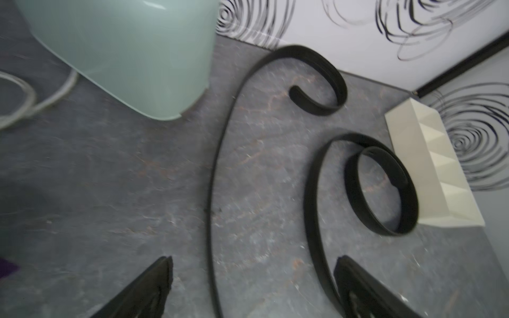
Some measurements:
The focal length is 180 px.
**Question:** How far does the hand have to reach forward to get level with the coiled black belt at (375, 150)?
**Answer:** It's 31.5 cm.

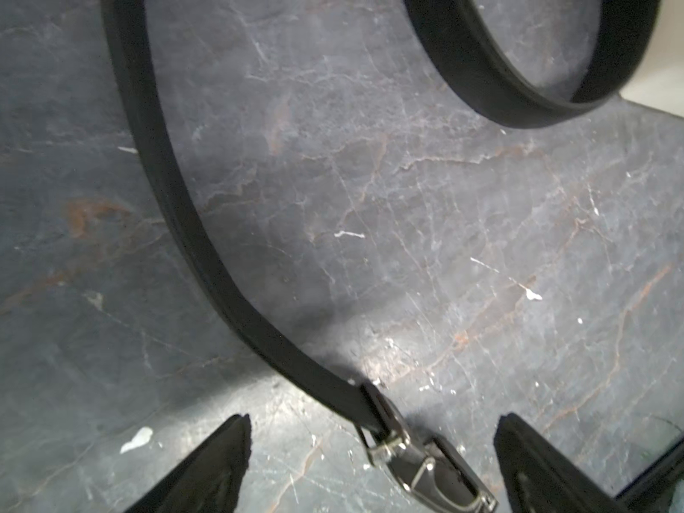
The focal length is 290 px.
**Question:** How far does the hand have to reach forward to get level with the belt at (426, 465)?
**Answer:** It's 0.8 cm.

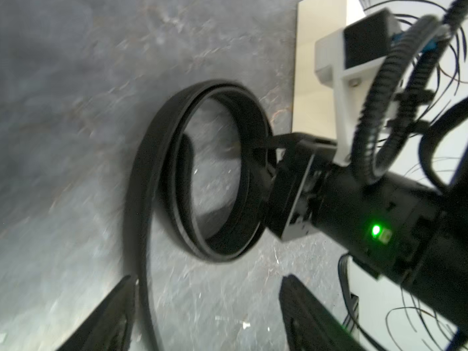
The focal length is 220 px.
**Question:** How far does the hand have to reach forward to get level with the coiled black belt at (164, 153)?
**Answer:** It's 8.0 cm.

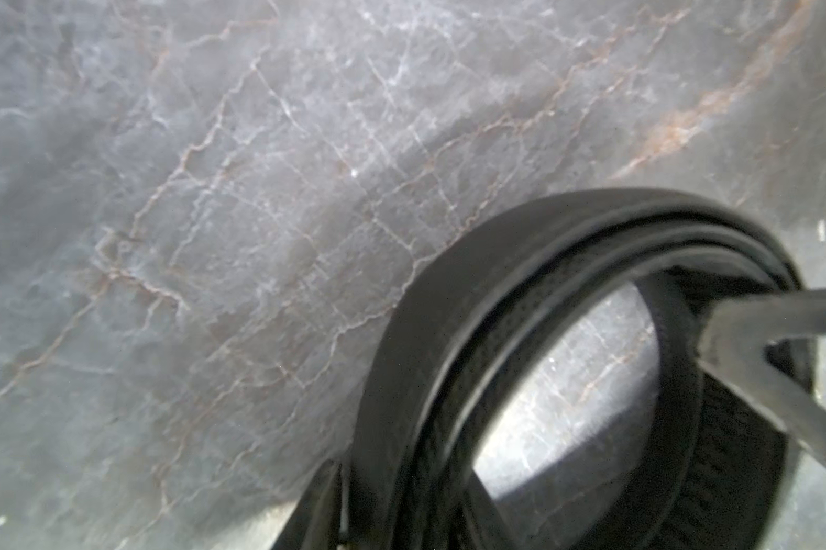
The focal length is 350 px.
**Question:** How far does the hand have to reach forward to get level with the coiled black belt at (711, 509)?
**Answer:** It's 1.5 cm.

